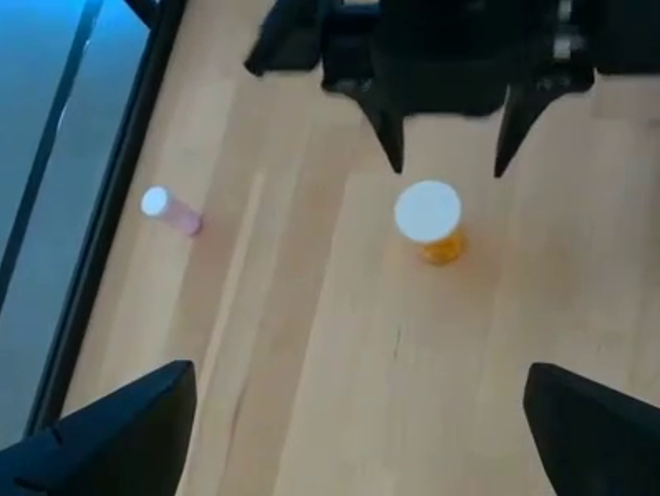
Input: My fingers vs the orange medicine bottle at column 428, row 221: how far apart, left to right? No need to be exact.
Output: It's 7 cm right.
Input: Is the gripper going to be short of the orange medicine bottle at column 428, row 221 even after moving 10 cm in the direction it points? True or false?
Output: True
